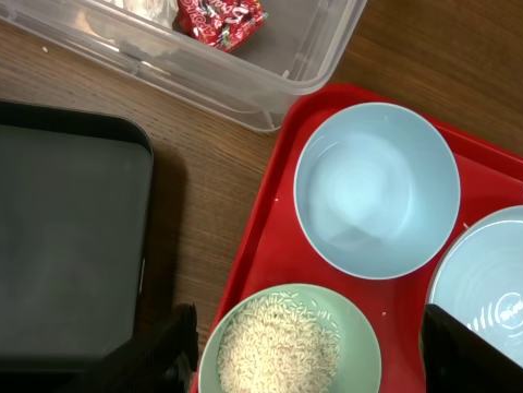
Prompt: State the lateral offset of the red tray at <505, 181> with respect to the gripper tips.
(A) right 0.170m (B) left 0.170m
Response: (A) right 0.170m

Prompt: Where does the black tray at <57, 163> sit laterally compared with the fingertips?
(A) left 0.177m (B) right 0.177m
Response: (A) left 0.177m

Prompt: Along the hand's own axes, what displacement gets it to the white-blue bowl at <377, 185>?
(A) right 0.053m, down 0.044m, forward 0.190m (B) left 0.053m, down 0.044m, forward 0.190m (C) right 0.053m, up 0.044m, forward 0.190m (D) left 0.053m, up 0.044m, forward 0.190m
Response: (A) right 0.053m, down 0.044m, forward 0.190m

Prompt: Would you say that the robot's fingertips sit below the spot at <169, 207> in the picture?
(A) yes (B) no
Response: (A) yes

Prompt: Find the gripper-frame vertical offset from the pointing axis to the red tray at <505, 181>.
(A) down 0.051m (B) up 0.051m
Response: (A) down 0.051m

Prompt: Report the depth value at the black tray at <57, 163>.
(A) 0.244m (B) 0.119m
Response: (A) 0.244m

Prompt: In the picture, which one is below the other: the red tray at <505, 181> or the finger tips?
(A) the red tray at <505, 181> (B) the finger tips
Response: (B) the finger tips

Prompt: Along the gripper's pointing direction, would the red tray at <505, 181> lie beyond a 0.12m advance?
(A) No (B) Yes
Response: (B) Yes

